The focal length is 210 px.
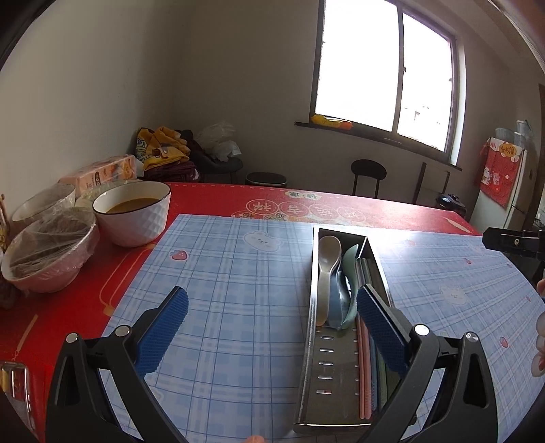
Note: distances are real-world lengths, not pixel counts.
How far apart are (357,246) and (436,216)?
20.33 inches

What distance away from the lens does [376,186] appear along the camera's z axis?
1.234 metres

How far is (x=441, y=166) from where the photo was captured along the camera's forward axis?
1258mm

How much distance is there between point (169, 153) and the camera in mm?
733

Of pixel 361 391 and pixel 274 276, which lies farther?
pixel 274 276

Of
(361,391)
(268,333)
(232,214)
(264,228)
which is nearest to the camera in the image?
(361,391)

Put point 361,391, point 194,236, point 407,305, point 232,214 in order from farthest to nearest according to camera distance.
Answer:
point 232,214, point 194,236, point 407,305, point 361,391

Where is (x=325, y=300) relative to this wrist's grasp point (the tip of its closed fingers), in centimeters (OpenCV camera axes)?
(6.1, 4.6, 8.6)

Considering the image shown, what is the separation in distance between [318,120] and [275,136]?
11.27 inches

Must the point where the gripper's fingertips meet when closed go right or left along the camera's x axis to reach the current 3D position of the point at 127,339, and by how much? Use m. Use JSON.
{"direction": "left", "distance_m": 0.053}

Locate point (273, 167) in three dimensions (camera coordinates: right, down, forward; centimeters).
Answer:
(1.2, -36.5, 126.6)

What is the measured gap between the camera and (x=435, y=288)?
0.260 metres

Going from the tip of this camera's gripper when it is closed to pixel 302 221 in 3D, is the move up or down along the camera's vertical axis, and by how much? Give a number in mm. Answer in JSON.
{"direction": "up", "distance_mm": 46}

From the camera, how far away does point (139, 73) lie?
614mm

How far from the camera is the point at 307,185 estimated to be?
132.2 centimetres

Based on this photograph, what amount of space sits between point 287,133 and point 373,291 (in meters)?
1.235

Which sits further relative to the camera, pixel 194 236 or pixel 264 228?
pixel 264 228

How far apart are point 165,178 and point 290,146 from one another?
0.800m

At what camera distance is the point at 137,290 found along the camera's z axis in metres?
0.219

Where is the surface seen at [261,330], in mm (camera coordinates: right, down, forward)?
(-10, 108, 200)

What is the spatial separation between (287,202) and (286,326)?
0.352m

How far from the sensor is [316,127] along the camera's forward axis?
45.50 inches

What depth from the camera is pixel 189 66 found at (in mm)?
936

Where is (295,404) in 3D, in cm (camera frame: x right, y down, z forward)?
(2.1, 15.0, 12.9)

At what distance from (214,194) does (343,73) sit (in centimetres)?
130.1

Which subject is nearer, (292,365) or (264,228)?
(292,365)

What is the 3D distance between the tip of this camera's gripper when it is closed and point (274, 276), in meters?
0.150
